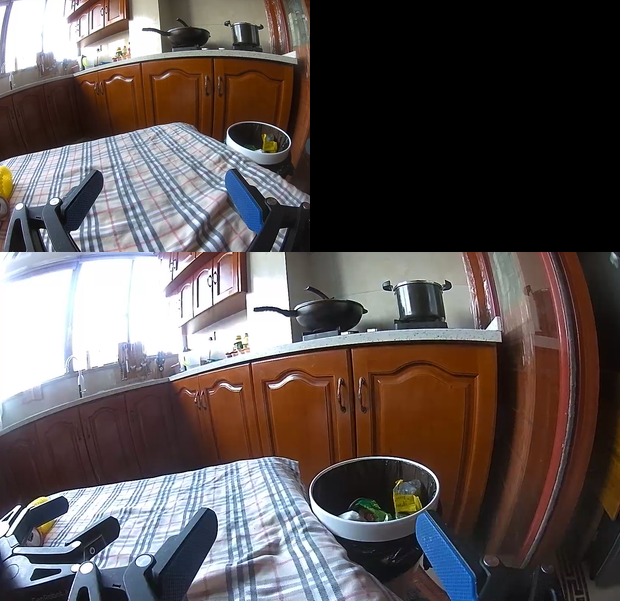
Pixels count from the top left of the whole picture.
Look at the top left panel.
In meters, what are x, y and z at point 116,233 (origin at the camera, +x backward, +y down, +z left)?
(-0.168, 0.152, 0.058)

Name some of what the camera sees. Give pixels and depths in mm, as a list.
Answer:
- checked tablecloth [160, 186]: 262 mm

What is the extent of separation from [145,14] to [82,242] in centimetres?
145.6

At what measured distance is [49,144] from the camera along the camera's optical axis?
3.940 ft

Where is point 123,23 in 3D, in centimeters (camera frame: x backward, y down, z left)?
(-123.6, -104.4, 33.9)

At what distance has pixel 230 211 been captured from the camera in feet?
0.589

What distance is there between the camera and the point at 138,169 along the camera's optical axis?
31.6 centimetres

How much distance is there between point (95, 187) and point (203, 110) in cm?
79.0

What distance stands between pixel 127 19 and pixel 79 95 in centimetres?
89.8

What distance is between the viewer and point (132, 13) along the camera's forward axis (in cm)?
109.6

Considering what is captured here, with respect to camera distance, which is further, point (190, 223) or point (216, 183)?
point (216, 183)

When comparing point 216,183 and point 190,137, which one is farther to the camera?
point 190,137

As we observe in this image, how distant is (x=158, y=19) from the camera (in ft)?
3.309

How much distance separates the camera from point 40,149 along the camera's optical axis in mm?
1116

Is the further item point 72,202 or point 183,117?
point 183,117

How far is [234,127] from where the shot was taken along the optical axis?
1.383 feet

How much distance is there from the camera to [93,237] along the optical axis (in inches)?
6.19

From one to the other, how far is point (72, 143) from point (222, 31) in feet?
6.007
